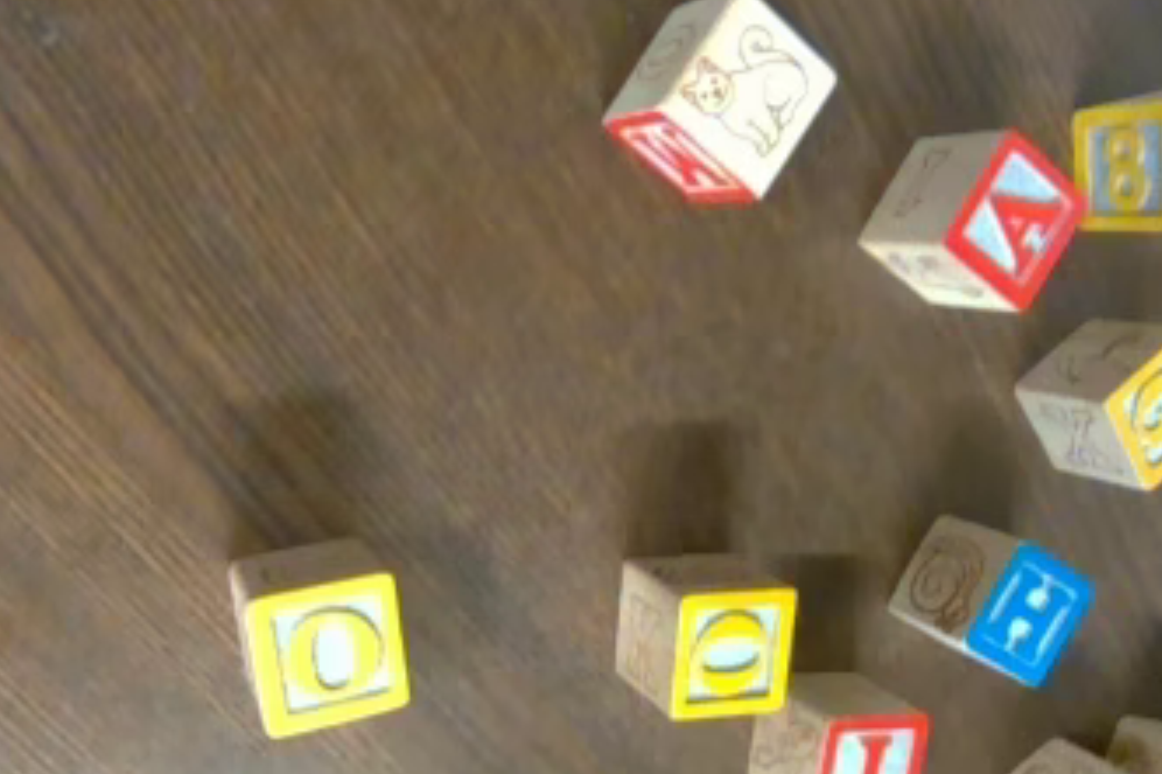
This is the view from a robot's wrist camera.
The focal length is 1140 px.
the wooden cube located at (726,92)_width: 37 mm.
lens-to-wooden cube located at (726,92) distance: 228 mm.
